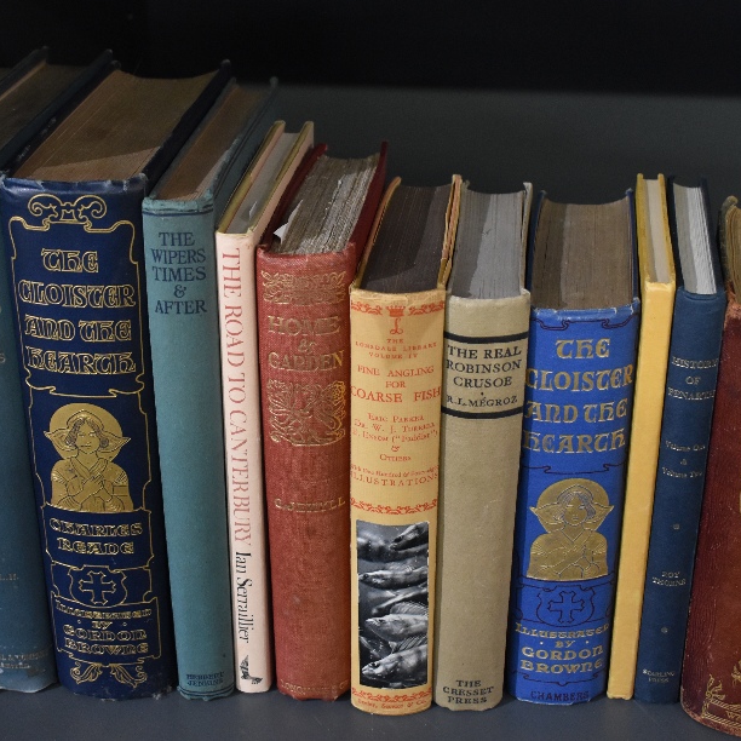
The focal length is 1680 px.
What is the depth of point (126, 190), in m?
0.79
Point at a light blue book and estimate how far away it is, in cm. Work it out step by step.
Pixel: (196, 378)
Opposite edges: (191, 698), (230, 87)
Apparent span = sqrt((230 - 191)^2 + (698 - 87)^2) = 612 px
Actual span: about 30.5 cm
Distance = focal length * actual span / apparent span = 1680 * 30.5 / 612 = 83.7 cm
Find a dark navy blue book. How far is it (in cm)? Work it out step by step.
Pixel: (97, 374)
Opposite edges: (97, 88), (102, 694)
Apparent span = sqrt((102 - 97)^2 + (694 - 88)^2) = 606 px
Actual span: about 30.3 cm
Distance = focal length * actual span / apparent span = 1680 * 30.3 / 606 = 84.0 cm
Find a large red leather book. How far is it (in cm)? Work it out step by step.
Pixel: (310, 444)
Opposite edges: (310, 696), (315, 149)
Apparent span = sqrt((315 - 310)^2 + (696 - 149)^2) = 547 px
Actual span: about 27.2 cm
Distance = focal length * actual span / apparent span = 1680 * 27.2 / 547 = 83.5 cm
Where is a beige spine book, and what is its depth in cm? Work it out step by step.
Pixel: (250, 397)
Opposite edges: (245, 688), (279, 121)
Apparent span = sqrt((279 - 245)^2 + (688 - 121)^2) = 568 px
Actual span: about 28.6 cm
Distance = focal length * actual span / apparent span = 1680 * 28.6 / 568 = 84.6 cm
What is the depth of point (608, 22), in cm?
103.1
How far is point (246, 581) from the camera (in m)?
0.88
